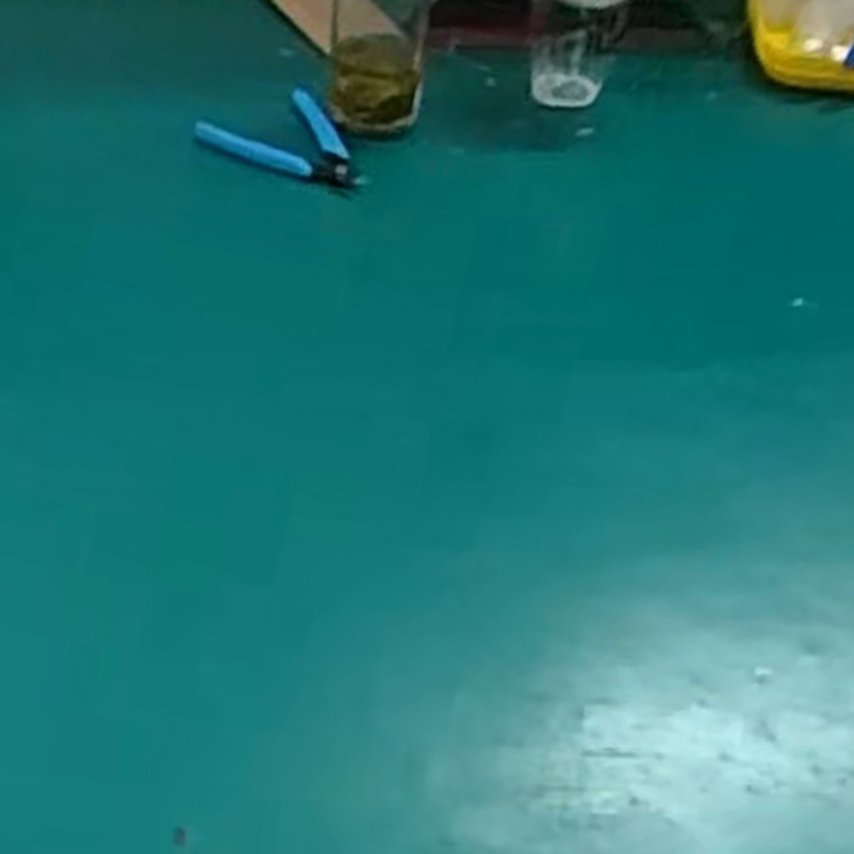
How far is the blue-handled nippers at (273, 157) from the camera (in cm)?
87.2
